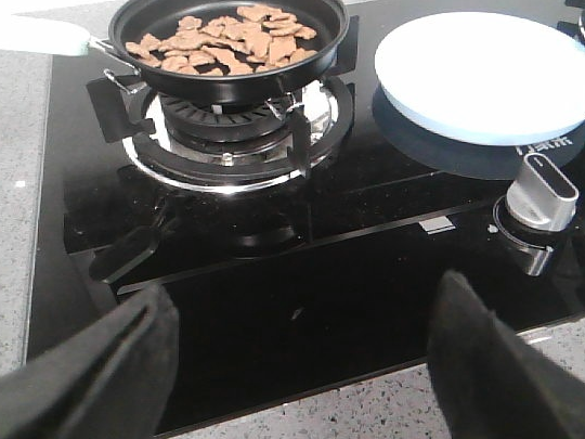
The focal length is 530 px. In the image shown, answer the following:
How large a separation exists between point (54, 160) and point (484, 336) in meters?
0.385

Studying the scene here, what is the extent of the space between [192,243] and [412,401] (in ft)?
0.538

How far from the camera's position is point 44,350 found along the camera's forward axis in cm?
29.7

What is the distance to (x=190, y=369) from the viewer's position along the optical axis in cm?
28.3

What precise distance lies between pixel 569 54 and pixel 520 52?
0.040 meters

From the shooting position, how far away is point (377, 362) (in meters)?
0.279

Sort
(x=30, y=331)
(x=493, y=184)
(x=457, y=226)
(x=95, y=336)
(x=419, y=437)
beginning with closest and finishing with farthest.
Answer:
(x=95, y=336)
(x=419, y=437)
(x=30, y=331)
(x=457, y=226)
(x=493, y=184)

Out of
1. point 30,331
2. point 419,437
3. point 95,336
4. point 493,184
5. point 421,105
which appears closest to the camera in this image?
point 95,336

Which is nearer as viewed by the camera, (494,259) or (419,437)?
(419,437)

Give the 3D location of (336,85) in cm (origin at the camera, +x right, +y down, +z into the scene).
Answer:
(3.7, -11.3, 44.3)

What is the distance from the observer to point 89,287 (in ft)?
1.063

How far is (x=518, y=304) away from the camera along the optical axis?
0.983ft

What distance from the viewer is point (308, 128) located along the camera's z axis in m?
0.331

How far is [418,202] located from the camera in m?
0.358

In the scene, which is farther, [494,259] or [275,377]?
[494,259]

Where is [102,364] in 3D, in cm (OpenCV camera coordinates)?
(-2.9, 2.2, 8.3)

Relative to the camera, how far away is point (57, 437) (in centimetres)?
7.2

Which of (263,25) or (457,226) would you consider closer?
(457,226)

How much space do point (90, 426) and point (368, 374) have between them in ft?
0.702

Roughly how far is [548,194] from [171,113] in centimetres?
25.6

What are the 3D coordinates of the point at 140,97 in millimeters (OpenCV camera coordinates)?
(-113, -91, 401)

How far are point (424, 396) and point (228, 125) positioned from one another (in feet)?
0.709

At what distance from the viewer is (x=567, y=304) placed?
0.978ft
